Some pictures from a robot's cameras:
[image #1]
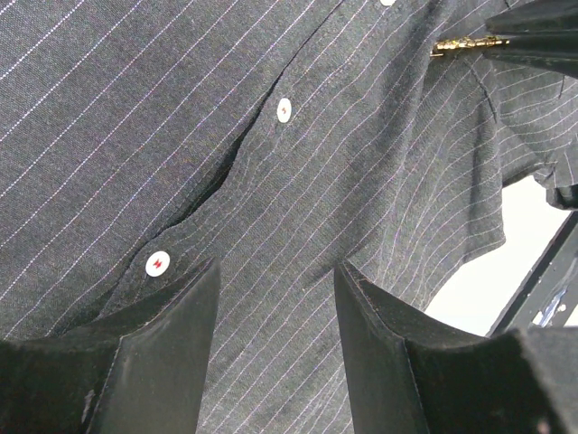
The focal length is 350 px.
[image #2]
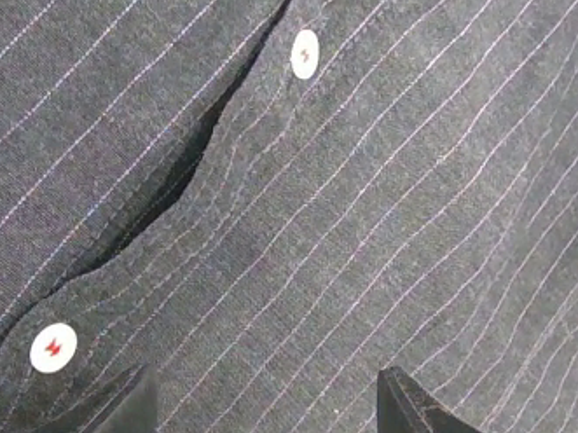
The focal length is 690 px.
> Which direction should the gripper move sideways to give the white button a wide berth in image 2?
right
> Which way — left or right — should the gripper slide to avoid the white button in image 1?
right
